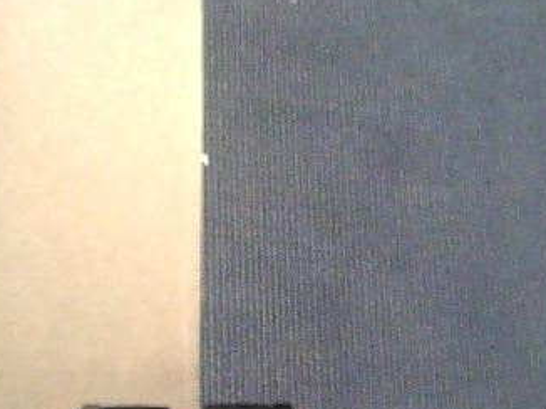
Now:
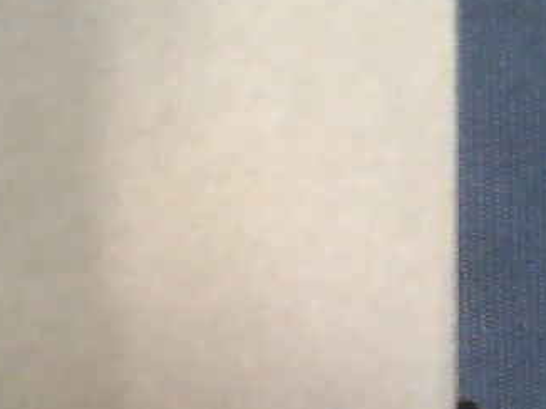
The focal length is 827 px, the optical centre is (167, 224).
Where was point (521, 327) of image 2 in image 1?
[346, 355]
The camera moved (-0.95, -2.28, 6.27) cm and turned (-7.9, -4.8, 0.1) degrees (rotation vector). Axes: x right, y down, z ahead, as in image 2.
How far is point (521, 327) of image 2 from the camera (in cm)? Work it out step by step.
Same point in image 1: (346, 355)
Lens distortion: small
Corrected for the turn = (346, 355) rotated by (7.9, 4.8, -0.1) degrees = (418, 241)
Disparity in x = 418 - 521 = -103 px
Pixels from centre = 418 - 167 = 251 px
Depth = (focal length * move right - pixels from centre * move ahead) / disparity = (827 * (-0.95) - 251 * 6.27) / (-103) = (-785.65 - 1573.77) / (-103) = -2359.42 / (-103) = 22.9 cm
